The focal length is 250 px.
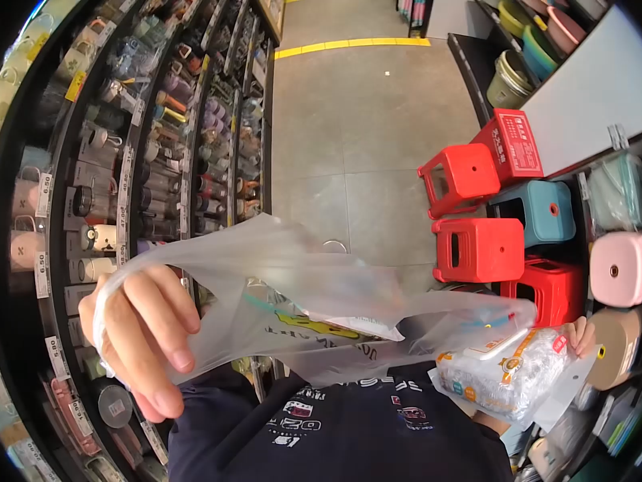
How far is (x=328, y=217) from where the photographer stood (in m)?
1.582

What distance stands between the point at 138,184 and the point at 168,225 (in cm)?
22.3

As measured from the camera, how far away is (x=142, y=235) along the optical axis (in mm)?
607

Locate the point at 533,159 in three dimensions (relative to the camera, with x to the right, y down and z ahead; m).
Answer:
(1.075, -0.433, 0.850)

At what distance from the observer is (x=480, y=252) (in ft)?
2.888

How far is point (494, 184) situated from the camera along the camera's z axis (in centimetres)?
102.1

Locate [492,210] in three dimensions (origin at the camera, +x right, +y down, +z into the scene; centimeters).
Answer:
(112.7, -21.5, 133.3)

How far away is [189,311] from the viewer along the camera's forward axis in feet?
0.338

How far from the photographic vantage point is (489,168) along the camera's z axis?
1.015 m

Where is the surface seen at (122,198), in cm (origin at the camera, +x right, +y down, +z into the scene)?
(-52.8, -11.9, 49.1)

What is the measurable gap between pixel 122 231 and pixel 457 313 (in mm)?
755

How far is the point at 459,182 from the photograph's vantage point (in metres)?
1.065

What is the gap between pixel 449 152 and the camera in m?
1.049

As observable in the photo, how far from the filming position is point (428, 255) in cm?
149.5

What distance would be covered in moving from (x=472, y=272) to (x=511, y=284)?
0.421 meters

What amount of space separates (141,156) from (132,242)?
25.1 centimetres
